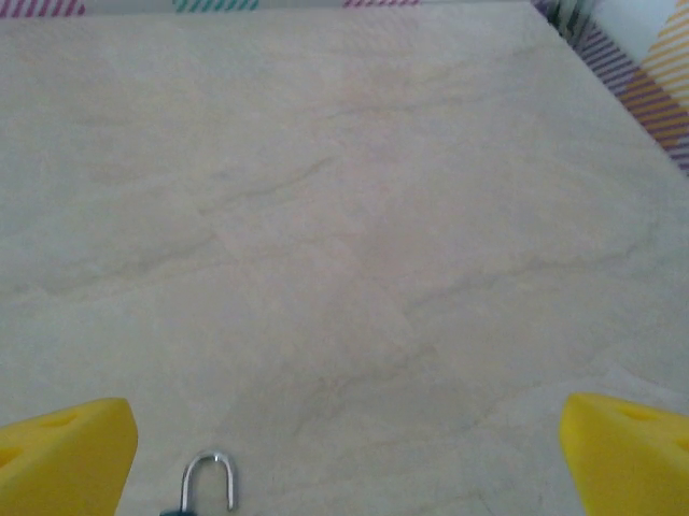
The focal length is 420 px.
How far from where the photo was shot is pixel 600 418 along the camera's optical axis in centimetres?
7.9

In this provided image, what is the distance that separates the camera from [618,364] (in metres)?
0.201

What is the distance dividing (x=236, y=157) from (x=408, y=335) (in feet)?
0.564

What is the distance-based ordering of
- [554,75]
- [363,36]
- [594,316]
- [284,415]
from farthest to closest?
[363,36], [554,75], [594,316], [284,415]

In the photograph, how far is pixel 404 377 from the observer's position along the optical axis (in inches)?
7.73

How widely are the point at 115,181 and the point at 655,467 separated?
299 mm

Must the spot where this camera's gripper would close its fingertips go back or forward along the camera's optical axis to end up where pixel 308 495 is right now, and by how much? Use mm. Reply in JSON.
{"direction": "forward", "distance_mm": 74}

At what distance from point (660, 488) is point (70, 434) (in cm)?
9.8

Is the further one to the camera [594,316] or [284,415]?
[594,316]

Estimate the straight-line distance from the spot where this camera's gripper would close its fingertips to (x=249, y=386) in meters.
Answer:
0.111

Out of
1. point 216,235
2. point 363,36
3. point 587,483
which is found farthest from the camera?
point 363,36

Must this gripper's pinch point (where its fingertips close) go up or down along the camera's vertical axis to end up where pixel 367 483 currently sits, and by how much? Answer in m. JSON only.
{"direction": "down", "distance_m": 0.055}

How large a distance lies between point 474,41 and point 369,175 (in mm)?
220

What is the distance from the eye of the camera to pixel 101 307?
218 millimetres

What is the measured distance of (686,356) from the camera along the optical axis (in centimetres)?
20.4

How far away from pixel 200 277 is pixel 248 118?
147mm

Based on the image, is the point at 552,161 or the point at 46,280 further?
the point at 552,161

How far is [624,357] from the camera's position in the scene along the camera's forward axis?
204mm

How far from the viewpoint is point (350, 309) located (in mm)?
219

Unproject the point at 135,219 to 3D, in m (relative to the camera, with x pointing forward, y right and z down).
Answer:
(0.255, -0.124, -0.024)

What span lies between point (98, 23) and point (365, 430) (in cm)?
45.8

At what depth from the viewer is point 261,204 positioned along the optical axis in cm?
26.4

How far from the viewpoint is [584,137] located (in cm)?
31.1

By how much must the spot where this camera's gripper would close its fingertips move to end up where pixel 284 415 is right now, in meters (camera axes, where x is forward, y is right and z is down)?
(0.093, -0.026, 0.034)

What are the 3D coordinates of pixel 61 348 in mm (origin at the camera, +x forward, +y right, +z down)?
(203, -135, 43)

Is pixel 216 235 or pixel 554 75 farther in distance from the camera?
pixel 554 75

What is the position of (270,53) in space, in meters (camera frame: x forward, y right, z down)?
(0.380, -0.062, -0.187)
